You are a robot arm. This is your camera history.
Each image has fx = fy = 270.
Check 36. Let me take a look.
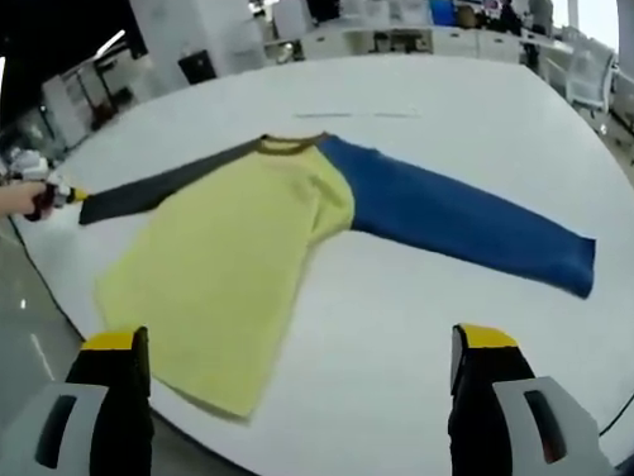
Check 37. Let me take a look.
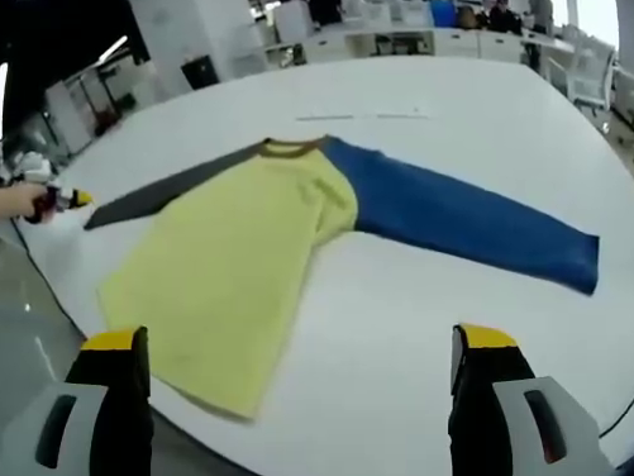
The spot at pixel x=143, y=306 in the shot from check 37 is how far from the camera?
274 mm.

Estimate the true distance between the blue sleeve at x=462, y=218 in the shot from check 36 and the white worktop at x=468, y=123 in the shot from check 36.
260 mm.

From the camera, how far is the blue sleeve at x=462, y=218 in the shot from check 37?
268 mm.

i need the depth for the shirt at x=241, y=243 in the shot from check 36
311 mm.

